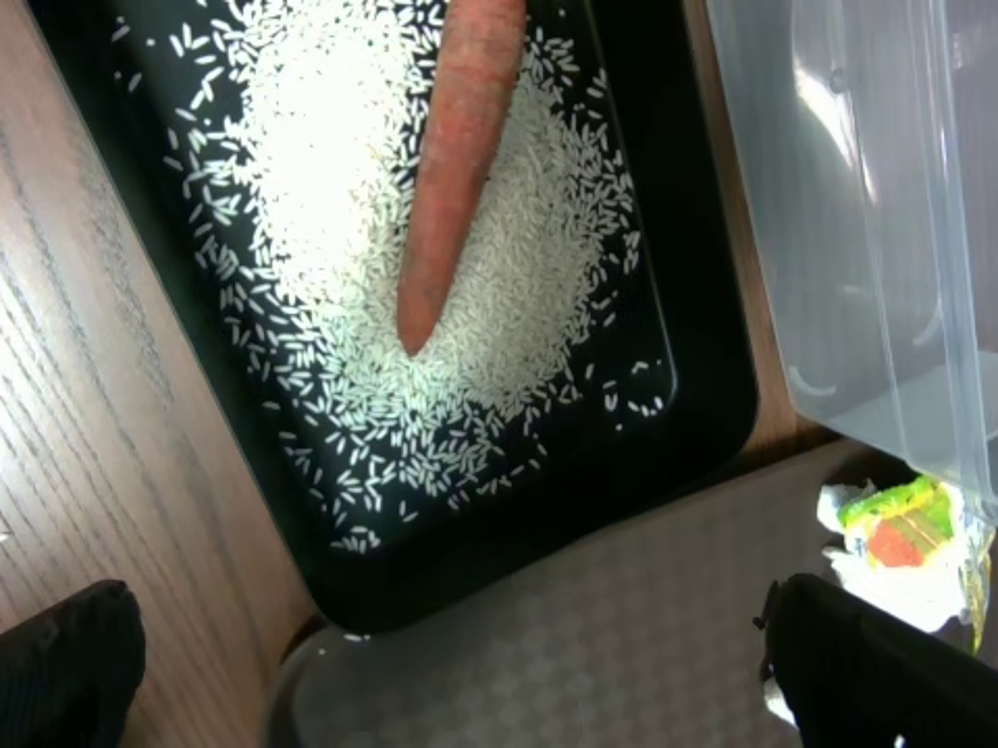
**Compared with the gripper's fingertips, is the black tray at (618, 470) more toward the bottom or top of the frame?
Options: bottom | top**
top

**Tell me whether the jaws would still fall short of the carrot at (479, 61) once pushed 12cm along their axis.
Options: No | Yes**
Yes

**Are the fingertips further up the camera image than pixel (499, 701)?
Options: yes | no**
yes

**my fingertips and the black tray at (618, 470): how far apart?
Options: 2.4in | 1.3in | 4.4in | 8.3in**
8.3in

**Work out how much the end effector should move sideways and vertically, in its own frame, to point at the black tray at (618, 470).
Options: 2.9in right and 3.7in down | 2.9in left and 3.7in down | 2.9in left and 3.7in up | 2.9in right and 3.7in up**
2.9in right and 3.7in down

